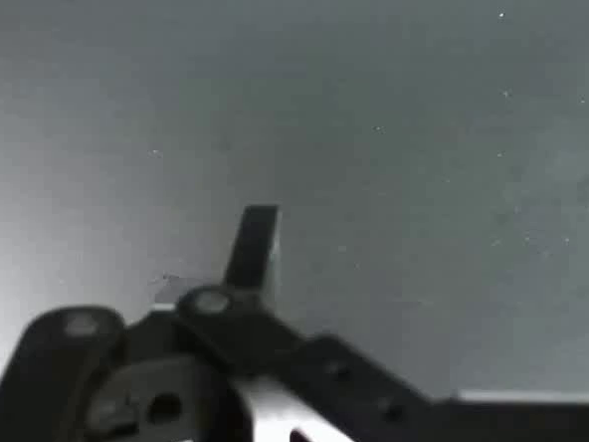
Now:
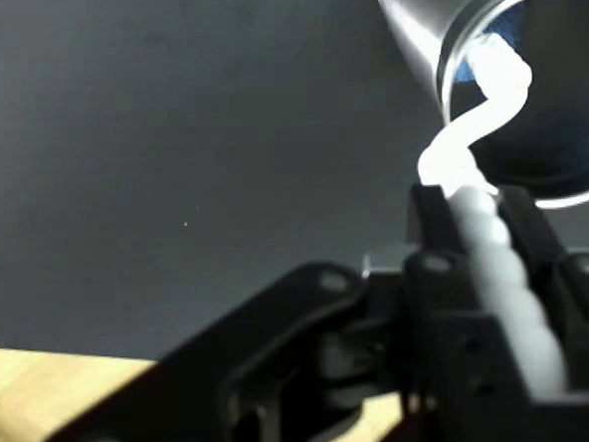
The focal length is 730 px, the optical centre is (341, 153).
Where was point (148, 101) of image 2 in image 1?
[501, 360]
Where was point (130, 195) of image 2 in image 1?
hidden
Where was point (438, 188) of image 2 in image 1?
moved
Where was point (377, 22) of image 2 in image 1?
out of view
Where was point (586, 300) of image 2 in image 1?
on the gripper
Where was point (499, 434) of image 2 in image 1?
on the gripper
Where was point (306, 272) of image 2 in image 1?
on the gripper
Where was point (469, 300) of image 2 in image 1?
on the gripper
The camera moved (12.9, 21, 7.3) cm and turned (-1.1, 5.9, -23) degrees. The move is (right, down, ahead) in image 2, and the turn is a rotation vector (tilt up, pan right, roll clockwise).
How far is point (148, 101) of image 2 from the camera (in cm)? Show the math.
In image 1: (501, 360)
Lens distortion: small
Without the rotation = (501, 360) rotated by (1.1, -5.9, 23) degrees = (336, 374)
Parallax in y = 374 - 101 = 273 px
Pixels from centre = 374 - 153 = 221 px
Depth = (focal length * move down - pixels from centre * move ahead) / parallax = (730 * 21 - 221 * 7.3) / 273 = (15330 - 1613.3) / 273 = 13716.7 / 273 = 50.2 cm
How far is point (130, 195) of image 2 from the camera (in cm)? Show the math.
In image 1: hidden, so can't triangulate
Estimated depth: about 53.0 cm
